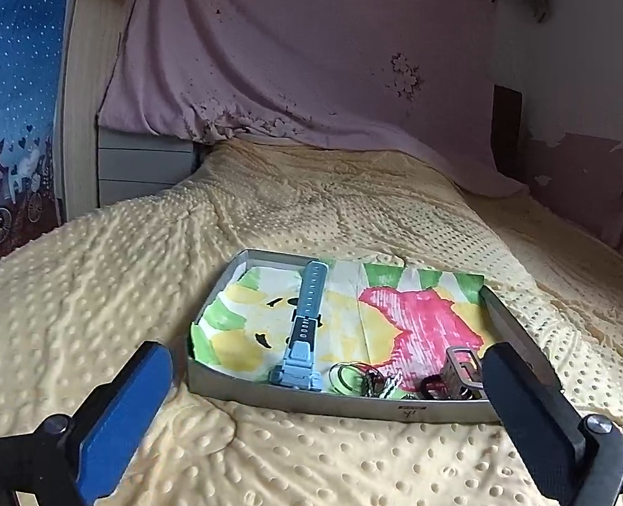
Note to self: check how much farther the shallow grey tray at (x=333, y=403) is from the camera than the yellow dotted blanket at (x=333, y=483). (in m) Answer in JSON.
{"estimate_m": 0.06}
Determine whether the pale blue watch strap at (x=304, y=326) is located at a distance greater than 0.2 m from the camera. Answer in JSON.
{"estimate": true}
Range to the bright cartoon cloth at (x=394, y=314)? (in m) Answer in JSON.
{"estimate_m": 0.45}
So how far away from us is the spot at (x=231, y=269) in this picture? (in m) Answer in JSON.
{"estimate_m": 0.44}
